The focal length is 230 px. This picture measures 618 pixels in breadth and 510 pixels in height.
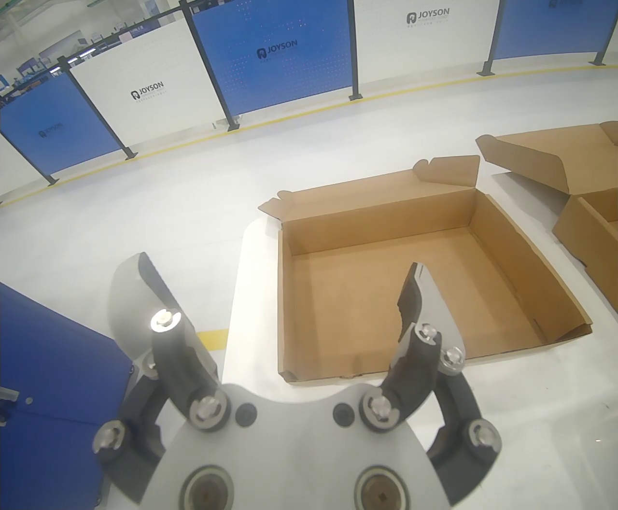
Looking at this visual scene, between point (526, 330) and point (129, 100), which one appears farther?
point (129, 100)

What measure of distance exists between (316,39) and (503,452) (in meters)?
3.079

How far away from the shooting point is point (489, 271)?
31.9 centimetres

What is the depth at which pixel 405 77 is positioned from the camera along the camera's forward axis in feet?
8.338

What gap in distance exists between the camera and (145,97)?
2527 mm

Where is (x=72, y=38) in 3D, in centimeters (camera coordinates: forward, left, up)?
(209.3, 242.8, 230.3)

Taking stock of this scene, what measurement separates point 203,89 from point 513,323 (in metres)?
3.272

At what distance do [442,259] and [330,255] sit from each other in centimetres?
17.5

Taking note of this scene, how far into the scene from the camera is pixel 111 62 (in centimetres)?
220.7

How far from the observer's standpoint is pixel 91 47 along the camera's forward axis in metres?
2.105

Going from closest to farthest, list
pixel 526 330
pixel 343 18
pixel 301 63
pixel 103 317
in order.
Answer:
pixel 526 330 < pixel 103 317 < pixel 343 18 < pixel 301 63

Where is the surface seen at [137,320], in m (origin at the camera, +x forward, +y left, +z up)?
(0.087, 0.063, -0.026)

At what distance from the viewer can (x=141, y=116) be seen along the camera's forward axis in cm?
269.0

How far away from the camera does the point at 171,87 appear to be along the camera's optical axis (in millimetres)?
2472

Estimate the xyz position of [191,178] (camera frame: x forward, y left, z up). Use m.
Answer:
(2.281, 1.078, 0.755)

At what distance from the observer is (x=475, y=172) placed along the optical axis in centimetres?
35.3

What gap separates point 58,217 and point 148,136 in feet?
4.678

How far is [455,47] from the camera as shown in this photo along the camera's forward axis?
2.246m

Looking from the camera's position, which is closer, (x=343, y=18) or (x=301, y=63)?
(x=343, y=18)

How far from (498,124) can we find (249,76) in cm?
245.6

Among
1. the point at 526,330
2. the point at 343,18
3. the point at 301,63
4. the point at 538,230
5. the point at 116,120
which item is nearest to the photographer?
the point at 526,330

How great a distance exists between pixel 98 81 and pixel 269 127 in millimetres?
1951
